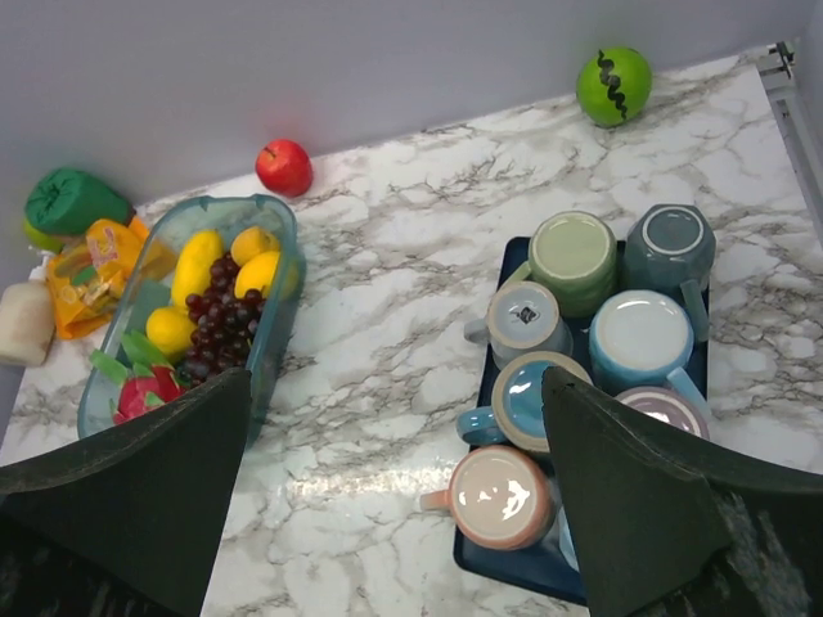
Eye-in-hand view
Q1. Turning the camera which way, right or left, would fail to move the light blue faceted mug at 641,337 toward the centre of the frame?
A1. Left.

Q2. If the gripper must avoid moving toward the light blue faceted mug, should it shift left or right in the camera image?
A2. Left.

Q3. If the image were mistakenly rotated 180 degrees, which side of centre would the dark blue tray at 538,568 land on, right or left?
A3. Left.

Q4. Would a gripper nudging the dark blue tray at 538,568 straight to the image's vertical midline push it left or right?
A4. Left.

